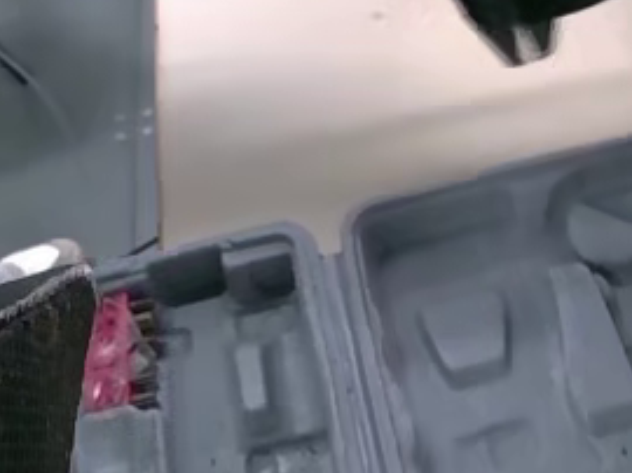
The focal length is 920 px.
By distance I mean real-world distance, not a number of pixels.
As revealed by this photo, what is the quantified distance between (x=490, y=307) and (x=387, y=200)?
0.173 feet

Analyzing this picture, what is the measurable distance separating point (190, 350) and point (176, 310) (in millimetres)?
19

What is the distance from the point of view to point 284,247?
1.061 ft

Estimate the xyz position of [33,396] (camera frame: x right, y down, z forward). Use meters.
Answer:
(-0.026, 0.015, 0.084)

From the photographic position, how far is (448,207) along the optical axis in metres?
0.33

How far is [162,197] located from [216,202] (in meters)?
0.03

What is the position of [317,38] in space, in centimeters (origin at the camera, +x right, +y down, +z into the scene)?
(0.1, -9.0, 41.8)

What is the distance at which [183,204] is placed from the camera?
373mm

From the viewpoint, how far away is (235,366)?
0.32 meters

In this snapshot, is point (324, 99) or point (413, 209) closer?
point (413, 209)

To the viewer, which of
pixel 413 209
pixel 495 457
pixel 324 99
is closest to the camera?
pixel 495 457

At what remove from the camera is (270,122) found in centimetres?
39.1

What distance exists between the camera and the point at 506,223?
0.33m

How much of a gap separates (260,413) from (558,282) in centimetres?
10.6

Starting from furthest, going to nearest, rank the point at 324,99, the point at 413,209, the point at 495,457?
the point at 324,99 > the point at 413,209 > the point at 495,457

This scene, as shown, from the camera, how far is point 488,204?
325 millimetres

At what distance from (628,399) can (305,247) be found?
11.7 centimetres

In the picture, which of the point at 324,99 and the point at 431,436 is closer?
the point at 431,436

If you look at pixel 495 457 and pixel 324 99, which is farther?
pixel 324 99

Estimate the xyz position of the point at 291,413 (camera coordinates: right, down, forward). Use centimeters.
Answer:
(-0.8, 5.7, 29.7)

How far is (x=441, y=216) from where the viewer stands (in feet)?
1.07

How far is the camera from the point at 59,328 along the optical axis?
0.09 meters

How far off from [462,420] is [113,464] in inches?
4.32
